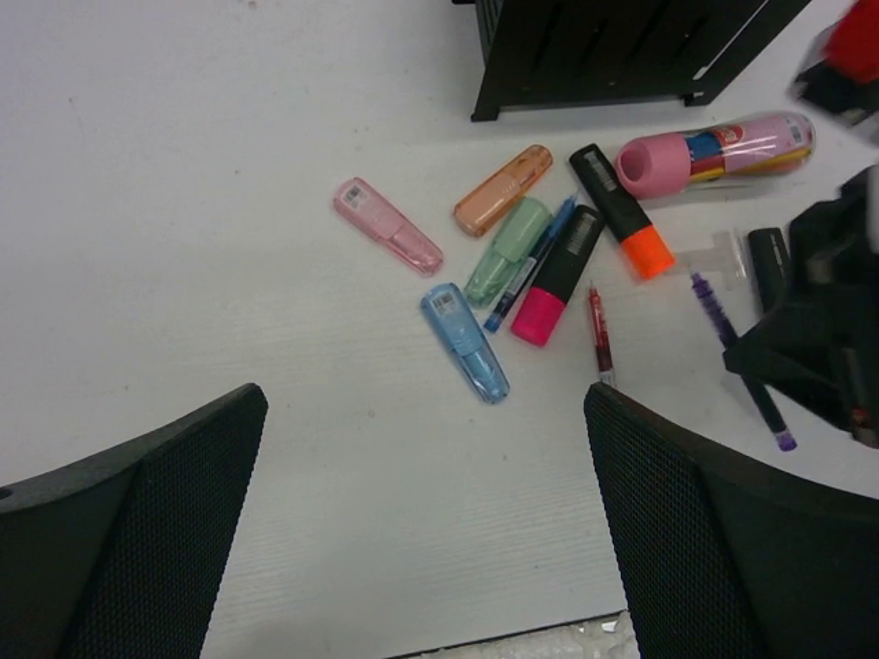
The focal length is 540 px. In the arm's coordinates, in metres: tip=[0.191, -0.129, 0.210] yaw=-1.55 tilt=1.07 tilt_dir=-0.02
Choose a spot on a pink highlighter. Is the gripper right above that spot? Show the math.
Pink highlighter: at (389, 227)
Spot straight below the gripper: (408, 441)
Gap right in the image ≈ -0.015 m
Gap up in the image ≈ 0.138 m
Image right, in the arm's axes = (cos(yaw), sin(yaw)) = (cos(-1.55), sin(-1.55)) = (0.021, -1.000)
Image up, in the arm's axes = (-sin(yaw), cos(yaw)) = (1.000, 0.021)
Move = gap right × image right + gap up × image up = -0.015 × (0.021, -1.000) + 0.138 × (1.000, 0.021) = (0.138, 0.018) m
New position = tip + move = (0.191, -0.129) + (0.138, 0.018) = (0.329, -0.111) m
Distance to move = √(0.138² + 0.018²) = 0.139 m
Lined up (within 0.02 m)? 0.139 ≥ 0.02, so no
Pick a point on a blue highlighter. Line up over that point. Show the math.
Blue highlighter: at (464, 341)
Spot straight below the gripper: (408, 441)
Gap right in the image ≈ 0.035 m
Gap up in the image ≈ 0.063 m
Image right, in the arm's axes = (cos(yaw), sin(yaw)) = (cos(-1.55), sin(-1.55)) = (0.021, -1.000)
Image up, in the arm's axes = (-sin(yaw), cos(yaw)) = (1.000, 0.021)
Move = gap right × image right + gap up × image up = 0.035 × (0.021, -1.000) + 0.063 × (1.000, 0.021) = (0.064, -0.034) m
New position = tip + move = (0.191, -0.129) + (0.064, -0.034) = (0.255, -0.163) m
Distance to move = √(0.064² + (-0.034)²) = 0.072 m
Lined up already (within 0.02 m)? 0.072 ≥ 0.02, so no
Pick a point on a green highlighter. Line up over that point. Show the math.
Green highlighter: at (506, 251)
Spot straight below the gripper: (408, 441)
Gap right in the image ≈ 0.064 m
Gap up in the image ≈ 0.125 m
Image right, in the arm's axes = (cos(yaw), sin(yaw)) = (cos(-1.55), sin(-1.55)) = (0.021, -1.000)
Image up, in the arm's axes = (-sin(yaw), cos(yaw)) = (1.000, 0.021)
Move = gap right × image right + gap up × image up = 0.064 × (0.021, -1.000) + 0.125 × (1.000, 0.021) = (0.126, -0.061) m
New position = tip + move = (0.191, -0.129) + (0.126, -0.061) = (0.317, -0.190) m
Distance to move = √(0.126² + (-0.061)²) = 0.140 m
Lined up already (within 0.02 m)? 0.140 ≥ 0.02, so no
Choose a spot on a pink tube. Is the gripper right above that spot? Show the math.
Pink tube: at (716, 150)
Spot straight below the gripper: (408, 441)
Gap right in the image ≈ 0.204 m
Gap up in the image ≈ 0.191 m
Image right, in the arm's axes = (cos(yaw), sin(yaw)) = (cos(-1.55), sin(-1.55)) = (0.021, -1.000)
Image up, in the arm's axes = (-sin(yaw), cos(yaw)) = (1.000, 0.021)
Move = gap right × image right + gap up × image up = 0.204 × (0.021, -1.000) + 0.191 × (1.000, 0.021) = (0.195, -0.200) m
New position = tip + move = (0.191, -0.129) + (0.195, -0.200) = (0.386, -0.329) m
Distance to move = √(0.195² + (-0.200)²) = 0.279 m
Lined up (within 0.02 m)? 0.279 ≥ 0.02, so no
